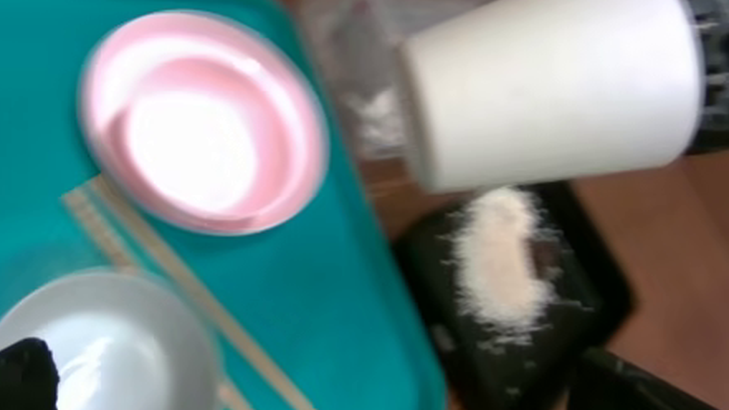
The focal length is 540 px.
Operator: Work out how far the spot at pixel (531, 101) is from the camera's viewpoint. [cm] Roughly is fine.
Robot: 17 centimeters
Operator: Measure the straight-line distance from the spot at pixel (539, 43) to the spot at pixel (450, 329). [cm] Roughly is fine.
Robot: 30 centimeters
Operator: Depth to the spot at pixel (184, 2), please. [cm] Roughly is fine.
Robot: 43 centimeters
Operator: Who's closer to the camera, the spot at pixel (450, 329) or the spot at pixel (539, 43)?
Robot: the spot at pixel (539, 43)
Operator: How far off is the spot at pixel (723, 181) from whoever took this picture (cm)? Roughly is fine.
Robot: 90 centimeters
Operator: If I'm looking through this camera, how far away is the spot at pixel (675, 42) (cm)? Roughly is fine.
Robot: 16 centimeters
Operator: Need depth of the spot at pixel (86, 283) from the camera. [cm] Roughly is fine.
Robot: 27 centimeters
